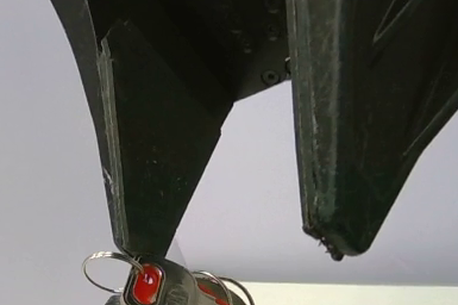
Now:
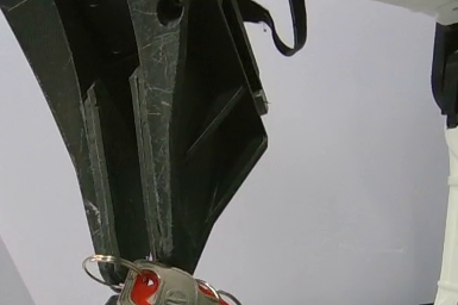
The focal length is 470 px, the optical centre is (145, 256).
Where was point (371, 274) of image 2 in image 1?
out of view
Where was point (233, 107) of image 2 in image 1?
moved
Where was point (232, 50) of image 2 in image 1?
moved
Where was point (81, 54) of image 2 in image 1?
moved
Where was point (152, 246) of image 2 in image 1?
moved
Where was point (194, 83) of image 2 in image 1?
moved
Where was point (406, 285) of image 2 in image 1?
out of view
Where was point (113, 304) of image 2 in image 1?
on the gripper
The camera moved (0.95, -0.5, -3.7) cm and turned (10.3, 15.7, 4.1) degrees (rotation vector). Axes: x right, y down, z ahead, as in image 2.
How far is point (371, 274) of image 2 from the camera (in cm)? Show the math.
Same point in image 1: out of view, so can't triangulate
Depth ≈ 72.3 cm
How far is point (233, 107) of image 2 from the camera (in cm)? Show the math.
Same point in image 1: it moved, so can't triangulate
Depth ≈ 17.7 cm
